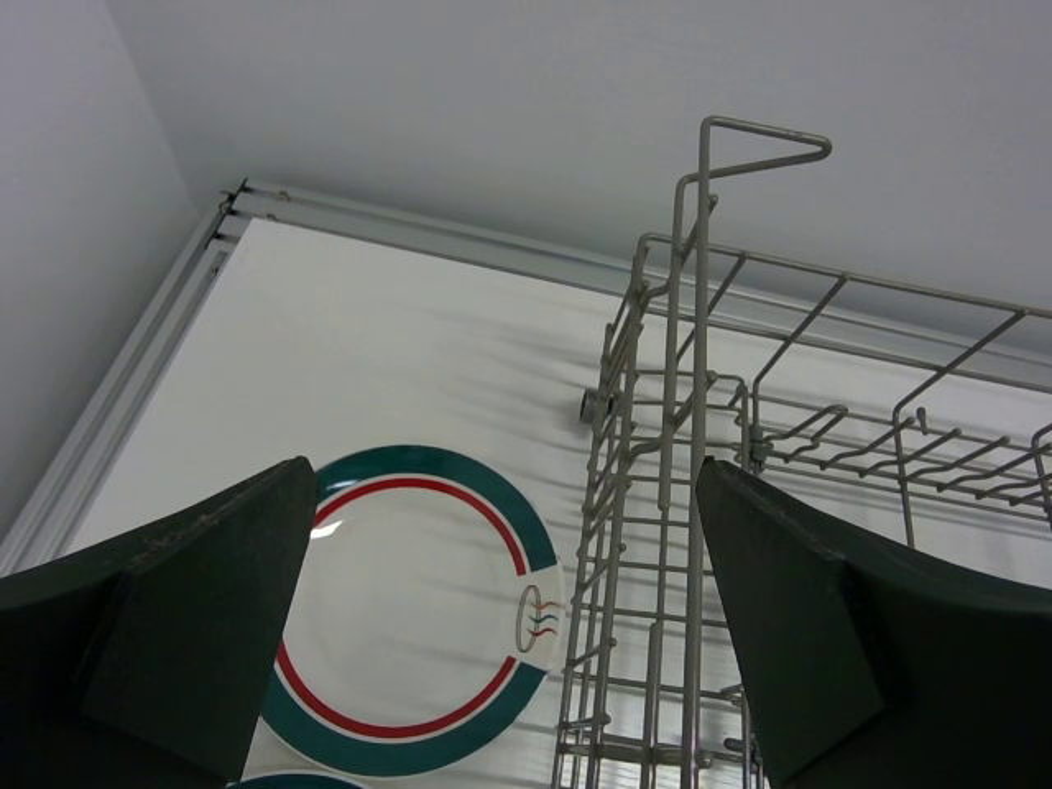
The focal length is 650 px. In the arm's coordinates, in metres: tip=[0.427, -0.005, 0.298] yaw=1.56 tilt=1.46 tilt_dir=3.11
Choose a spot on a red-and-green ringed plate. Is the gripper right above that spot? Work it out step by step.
Red-and-green ringed plate: pixel (419, 632)
Going straight down, the gripper lands at: (457, 686)
Offset right in the image ≈ -0.025 m
Offset up in the image ≈ 0.031 m
Image right, in the arm's axes = (cos(yaw), sin(yaw)) = (cos(1.56), sin(1.56)) = (0.011, 1.000)
Image up, in the arm's axes = (-sin(yaw), cos(yaw)) = (-1.000, 0.011)
Move = offset right · image right + offset up · image up = -0.025 · (0.011, 1.000) + 0.031 · (-1.000, 0.011) = (-0.031, -0.025) m
New position = tip + move = (0.427, -0.005) + (-0.031, -0.025) = (0.396, -0.030) m
Distance to move = √((-0.031)² + (-0.025)²) = 0.040 m
Lined up (within 0.02 m)? 0.040 ≥ 0.02, so no
